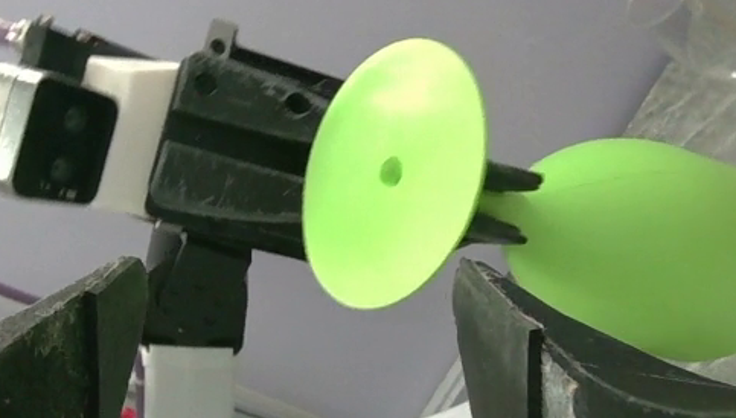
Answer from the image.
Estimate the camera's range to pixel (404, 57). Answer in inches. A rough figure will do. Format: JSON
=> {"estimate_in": 7}
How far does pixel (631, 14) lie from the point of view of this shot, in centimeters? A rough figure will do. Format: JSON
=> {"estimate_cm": 49}
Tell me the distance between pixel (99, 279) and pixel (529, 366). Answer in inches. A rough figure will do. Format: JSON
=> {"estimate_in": 3}
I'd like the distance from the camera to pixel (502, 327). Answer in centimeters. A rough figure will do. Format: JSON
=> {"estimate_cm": 11}
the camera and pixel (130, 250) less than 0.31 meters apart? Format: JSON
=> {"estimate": false}
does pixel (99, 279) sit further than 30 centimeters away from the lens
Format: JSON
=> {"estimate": false}
